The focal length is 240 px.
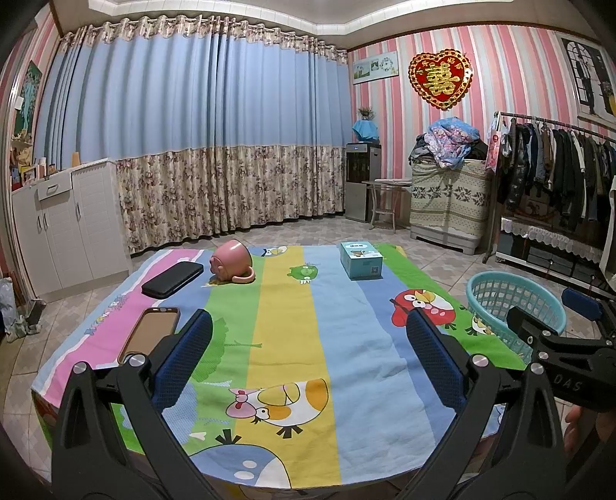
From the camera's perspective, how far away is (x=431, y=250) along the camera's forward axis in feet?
6.534

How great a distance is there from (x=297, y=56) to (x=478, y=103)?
2.254 m

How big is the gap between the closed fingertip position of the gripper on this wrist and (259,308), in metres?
0.281

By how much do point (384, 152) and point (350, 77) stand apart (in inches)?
52.97

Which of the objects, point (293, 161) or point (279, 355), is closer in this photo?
point (279, 355)

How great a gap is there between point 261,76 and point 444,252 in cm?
272.1

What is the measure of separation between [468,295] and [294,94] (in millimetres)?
2953

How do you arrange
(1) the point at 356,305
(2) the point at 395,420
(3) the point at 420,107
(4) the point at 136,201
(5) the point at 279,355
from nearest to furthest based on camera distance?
1. (2) the point at 395,420
2. (5) the point at 279,355
3. (1) the point at 356,305
4. (4) the point at 136,201
5. (3) the point at 420,107

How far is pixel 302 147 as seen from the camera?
2.803 meters

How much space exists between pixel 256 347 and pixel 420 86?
10.215ft

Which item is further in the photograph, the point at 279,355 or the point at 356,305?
the point at 356,305

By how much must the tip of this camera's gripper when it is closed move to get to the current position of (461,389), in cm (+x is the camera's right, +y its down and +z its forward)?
(5.0, 1.2, -7.7)

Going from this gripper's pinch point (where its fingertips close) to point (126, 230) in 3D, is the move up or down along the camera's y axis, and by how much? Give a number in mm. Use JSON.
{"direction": "up", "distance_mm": 165}

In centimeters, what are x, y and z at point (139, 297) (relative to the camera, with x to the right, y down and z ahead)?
(-34.3, 10.8, 38.7)

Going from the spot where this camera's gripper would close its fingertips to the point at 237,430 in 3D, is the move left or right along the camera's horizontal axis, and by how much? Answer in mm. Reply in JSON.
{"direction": "left", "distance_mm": 66}

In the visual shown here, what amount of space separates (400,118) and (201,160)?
7.849 feet

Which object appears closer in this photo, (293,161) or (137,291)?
(137,291)

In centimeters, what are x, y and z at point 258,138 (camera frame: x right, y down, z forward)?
(-55.0, -119.7, 246.4)

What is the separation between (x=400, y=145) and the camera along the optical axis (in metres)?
2.656

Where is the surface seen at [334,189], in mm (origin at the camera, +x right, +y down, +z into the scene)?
(366, -765, 3202)

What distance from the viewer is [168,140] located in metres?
1.876

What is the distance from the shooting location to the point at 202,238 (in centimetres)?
241.6

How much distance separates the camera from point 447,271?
5.143 ft

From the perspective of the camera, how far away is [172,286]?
1.389 ft

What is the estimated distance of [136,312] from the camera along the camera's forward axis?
13.32 inches

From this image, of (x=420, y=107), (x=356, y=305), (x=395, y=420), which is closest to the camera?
(x=395, y=420)

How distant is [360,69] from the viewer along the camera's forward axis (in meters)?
2.715
